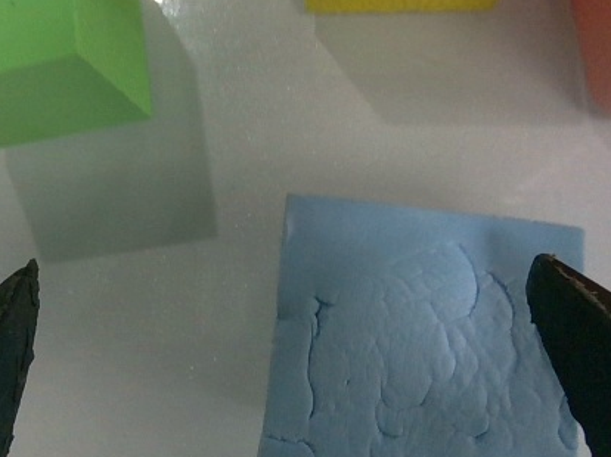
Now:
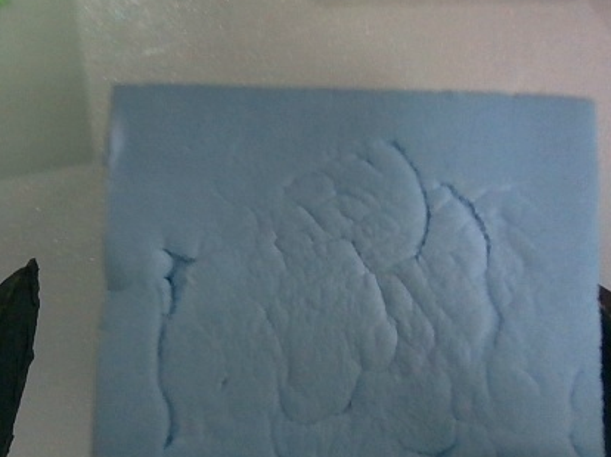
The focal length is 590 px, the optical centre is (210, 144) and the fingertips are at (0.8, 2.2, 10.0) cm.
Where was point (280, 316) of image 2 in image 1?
[384, 344]
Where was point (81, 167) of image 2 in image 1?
[209, 241]
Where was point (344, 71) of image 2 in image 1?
[408, 174]
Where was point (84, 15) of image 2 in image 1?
[210, 127]
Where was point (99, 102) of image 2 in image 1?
[222, 193]
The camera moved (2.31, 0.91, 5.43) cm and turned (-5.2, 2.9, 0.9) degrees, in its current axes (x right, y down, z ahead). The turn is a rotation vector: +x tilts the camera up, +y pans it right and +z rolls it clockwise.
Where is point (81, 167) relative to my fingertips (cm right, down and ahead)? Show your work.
Same point in image 1: (209, 241)
Lens distortion: small
With the camera's turn undone = (209, 241) rotated by (5.2, -2.9, -0.9) degrees = (180, 187)
Disparity in x = 180 − 81 = 99 px
Pixels from centre = 180 − 210 = -30 px
Depth = (focal length × move right − pixels from centre × move ahead) ÷ disparity = (590 × 2.31 − (-30) × 5.43) ÷ 99 = (1362.9 − (-162.9)) ÷ 99 = 1525.8 ÷ 99 = 15.4 cm
Right of the camera = (x − centre x) × depth ÷ focal length = (81 − 210) × 15.4 ÷ 590 = -3.4 cm
Down from the camera = (y − centre y) × depth ÷ focal length = (167 − 144) × 15.4 ÷ 590 = 0.6 cm
Offset = (right, down, depth) − fingertips = (-3.4, 0.6, 15.4) − (0.8, 2.2, 10.0) = (-4.2, -1.6, 5.4) cm
Would the fingertips close on that exact spot? no
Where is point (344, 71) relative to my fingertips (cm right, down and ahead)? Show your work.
Same point in image 1: (408, 174)
Lens distortion: small
With the camera's turn undone = (408, 174) rotated by (5.2, -2.9, -0.9) degrees = (375, 118)
Disparity in y = 118 − 71 = 47 px
Pixels from centre = 118 − 144 = -26 px
Depth = (focal length × move down − pixels from centre × move ahead) ÷ disparity = (590 × 0.91 − (-26) × 5.43) ÷ 47 = (536.9 − (-141.18)) ÷ 47 = 678.08 ÷ 47 = 14.4 cm
Right of the camera = (x − centre x) × depth ÷ focal length = (344 − 210) × 14.4 ÷ 590 = 3.3 cm
Down from the camera = (y − centre y) × depth ÷ focal length = (71 − 144) × 14.4 ÷ 590 = -1.8 cm
Offset = (right, down, depth) − fingertips = (3.3, -1.8, 14.4) − (0.8, 2.2, 10.0) = (2.5, -4.0, 4.4) cm
Would the fingertips close on that exact spot? no
